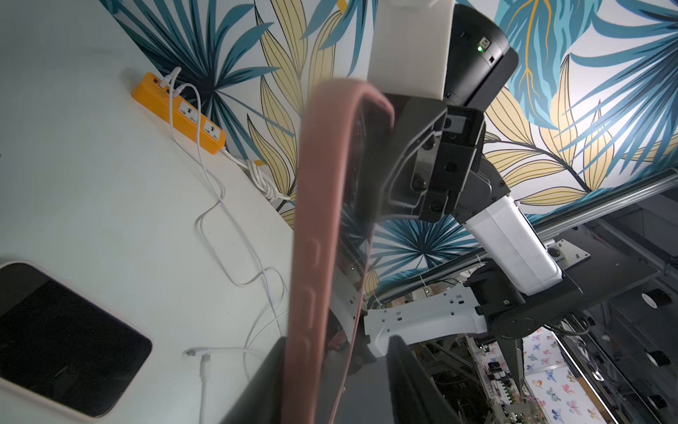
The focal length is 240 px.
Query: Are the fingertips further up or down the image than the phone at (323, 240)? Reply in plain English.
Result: In the image, the fingertips appear further down.
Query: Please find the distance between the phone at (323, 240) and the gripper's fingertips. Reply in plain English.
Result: Measured at the fingertips, my distance to the phone at (323, 240) is 56 millimeters.
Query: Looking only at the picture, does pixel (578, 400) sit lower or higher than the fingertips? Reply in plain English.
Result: In the picture, pixel (578, 400) appears lower than the fingertips.
